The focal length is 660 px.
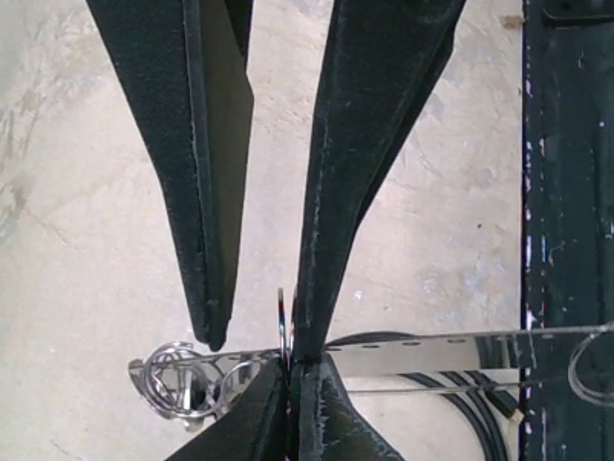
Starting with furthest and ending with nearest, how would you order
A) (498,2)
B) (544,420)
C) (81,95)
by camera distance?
(81,95), (498,2), (544,420)

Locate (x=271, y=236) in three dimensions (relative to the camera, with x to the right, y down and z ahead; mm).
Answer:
(-22, 4, 429)

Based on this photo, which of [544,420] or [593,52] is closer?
[544,420]

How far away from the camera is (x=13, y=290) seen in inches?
18.07

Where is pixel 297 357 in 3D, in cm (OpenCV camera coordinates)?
(-0.2, 2.6, 13.2)

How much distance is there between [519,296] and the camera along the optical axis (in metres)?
0.381

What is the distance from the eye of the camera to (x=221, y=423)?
0.343 feet

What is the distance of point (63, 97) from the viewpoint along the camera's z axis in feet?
1.676

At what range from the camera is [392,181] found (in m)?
0.426

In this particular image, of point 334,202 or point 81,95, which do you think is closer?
point 334,202

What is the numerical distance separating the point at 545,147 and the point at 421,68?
0.341 meters

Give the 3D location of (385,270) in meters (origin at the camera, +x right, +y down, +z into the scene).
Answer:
(0.049, 0.025, 0.404)

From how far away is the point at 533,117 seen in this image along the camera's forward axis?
0.417 meters

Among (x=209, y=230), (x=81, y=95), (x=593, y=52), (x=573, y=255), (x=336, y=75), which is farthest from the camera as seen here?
(x=81, y=95)

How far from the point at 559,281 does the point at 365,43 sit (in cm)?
31.9

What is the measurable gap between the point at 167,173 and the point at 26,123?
0.447 metres

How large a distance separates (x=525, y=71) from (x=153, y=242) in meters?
0.273

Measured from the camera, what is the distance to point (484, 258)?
0.393m

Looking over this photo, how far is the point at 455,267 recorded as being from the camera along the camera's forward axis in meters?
0.396

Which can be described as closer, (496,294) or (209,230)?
(209,230)

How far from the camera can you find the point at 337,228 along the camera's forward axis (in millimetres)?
112

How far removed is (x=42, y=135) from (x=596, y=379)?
0.416m
